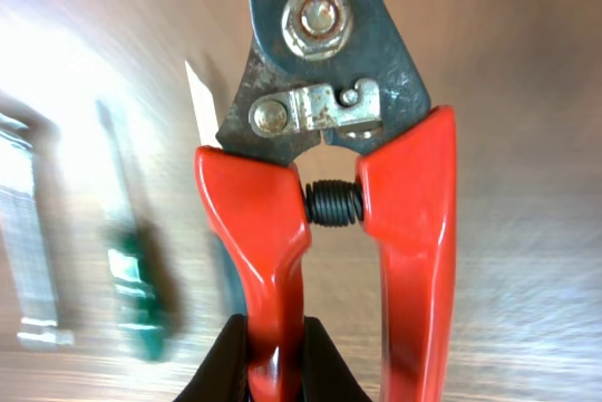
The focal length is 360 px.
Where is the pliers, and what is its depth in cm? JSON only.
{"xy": [333, 88], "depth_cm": 6.4}
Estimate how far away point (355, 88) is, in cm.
6.3
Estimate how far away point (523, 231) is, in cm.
14.6
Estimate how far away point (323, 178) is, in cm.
15.5
